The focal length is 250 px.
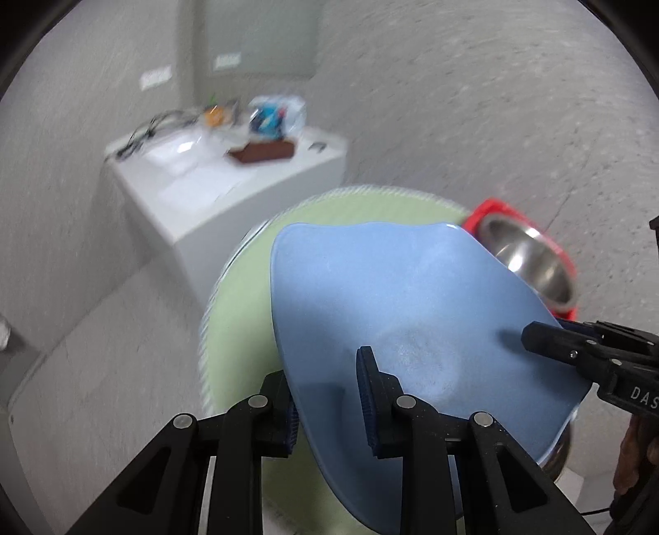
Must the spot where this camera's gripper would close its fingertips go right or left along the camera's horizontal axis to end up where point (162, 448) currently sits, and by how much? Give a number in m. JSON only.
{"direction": "left", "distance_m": 0.046}

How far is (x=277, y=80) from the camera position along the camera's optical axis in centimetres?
70.0

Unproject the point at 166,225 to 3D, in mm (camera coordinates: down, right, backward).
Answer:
(-151, -425, -569)

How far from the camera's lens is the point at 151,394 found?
0.958 metres

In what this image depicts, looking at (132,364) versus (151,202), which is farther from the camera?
(132,364)

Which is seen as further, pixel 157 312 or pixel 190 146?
pixel 157 312

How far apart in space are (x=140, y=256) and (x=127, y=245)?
0.129 meters

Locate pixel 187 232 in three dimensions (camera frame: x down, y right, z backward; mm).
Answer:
(-120, -336, -544)

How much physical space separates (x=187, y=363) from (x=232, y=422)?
1.277 metres

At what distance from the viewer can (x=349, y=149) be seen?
2.398 feet

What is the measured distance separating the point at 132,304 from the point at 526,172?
1857 millimetres

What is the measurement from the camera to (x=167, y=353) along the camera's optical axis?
110.3 centimetres

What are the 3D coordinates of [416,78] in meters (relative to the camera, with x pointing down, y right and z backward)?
(-0.501, 0.215, -0.457)

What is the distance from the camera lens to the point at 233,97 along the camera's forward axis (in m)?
0.873

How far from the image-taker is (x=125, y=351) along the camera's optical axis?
1049mm

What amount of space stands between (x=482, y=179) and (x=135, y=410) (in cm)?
163.1

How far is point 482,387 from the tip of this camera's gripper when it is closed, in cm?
12.6

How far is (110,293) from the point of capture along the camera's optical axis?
1.167m

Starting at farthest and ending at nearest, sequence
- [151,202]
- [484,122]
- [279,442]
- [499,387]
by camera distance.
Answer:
[151,202], [484,122], [499,387], [279,442]

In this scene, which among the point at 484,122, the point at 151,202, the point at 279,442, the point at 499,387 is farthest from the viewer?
the point at 151,202

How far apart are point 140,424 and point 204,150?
1276 mm

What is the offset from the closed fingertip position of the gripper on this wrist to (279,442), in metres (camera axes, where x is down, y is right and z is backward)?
(0.011, -0.014, 0.067)

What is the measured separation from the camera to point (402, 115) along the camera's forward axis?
1.811ft

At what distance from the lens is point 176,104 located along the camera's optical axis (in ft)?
2.997

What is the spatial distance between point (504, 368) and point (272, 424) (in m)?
0.180

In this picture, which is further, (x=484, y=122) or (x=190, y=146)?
(x=190, y=146)

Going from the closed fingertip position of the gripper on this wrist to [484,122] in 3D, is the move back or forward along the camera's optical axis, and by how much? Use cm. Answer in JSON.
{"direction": "forward", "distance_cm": 29.5}
